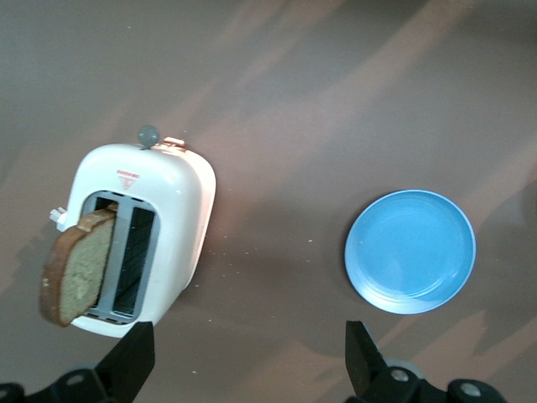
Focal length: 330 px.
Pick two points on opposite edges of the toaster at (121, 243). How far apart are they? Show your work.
Actual size ≈ 26.1 cm
Edge pixels: (83, 328), (170, 138)
Size in pixels = √((170 − 83)² + (328 − 138)²) = 209 px
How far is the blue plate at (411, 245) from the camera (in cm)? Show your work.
Actual size ≈ 20.0 cm
Edge pixels: (345, 251), (475, 251)
Size in pixels = 475 − 345 = 130 px
Distance from the camera = focal length × actual size / size in pixels = 330 × 20.0 / 130 = 50.8 cm
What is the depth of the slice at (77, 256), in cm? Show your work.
Actual size ≈ 11.0 cm
Edge pixels: (60, 325), (88, 213)
Size in pixels = √((88 − 60)² + (325 − 213)²) = 115 px
Distance from the camera = focal length × actual size / size in pixels = 330 × 11.0 / 115 = 31.6 cm
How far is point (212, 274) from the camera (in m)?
0.54
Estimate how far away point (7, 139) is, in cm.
50.4
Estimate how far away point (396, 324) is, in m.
0.55
